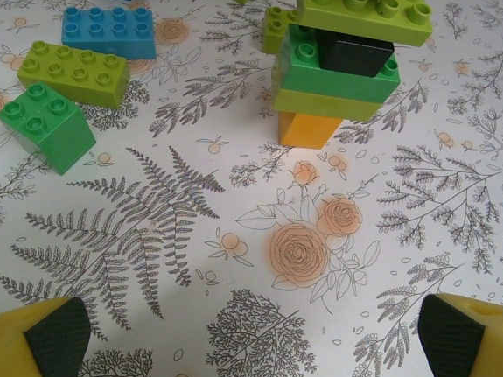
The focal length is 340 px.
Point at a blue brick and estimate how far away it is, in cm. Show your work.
Position in the image: (122, 32)
Endpoints: (62, 32), (153, 34)
Apparent size = √((153 - 62)² + (34 - 32)²) = 91 px
Real size ≈ 6.2 cm
Distance = focal length · real size / apparent size = 340 · 6.2 / 91 = 23.2 cm
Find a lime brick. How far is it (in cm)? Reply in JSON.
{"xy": [333, 4], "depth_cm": 14.9}
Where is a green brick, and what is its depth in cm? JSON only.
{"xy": [90, 77], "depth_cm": 22.8}
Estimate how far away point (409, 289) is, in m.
0.217
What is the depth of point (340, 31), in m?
0.156
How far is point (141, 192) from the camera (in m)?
0.219
